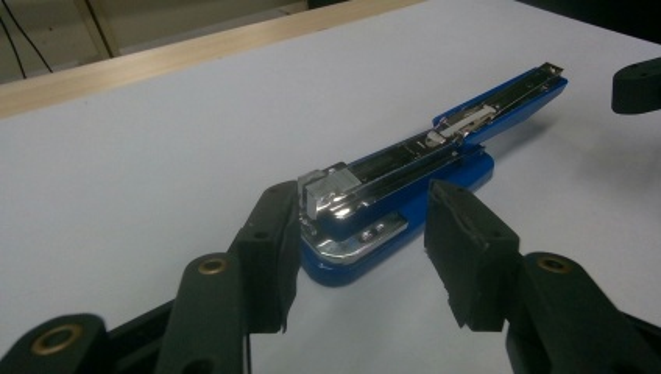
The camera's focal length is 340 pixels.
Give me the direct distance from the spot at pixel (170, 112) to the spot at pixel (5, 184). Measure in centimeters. about 10 centimeters
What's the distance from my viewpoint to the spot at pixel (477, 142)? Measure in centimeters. about 20 centimeters
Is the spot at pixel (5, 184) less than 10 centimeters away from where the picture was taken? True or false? false
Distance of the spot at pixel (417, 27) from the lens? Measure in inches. about 14 inches
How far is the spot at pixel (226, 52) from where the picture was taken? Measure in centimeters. about 36 centimeters
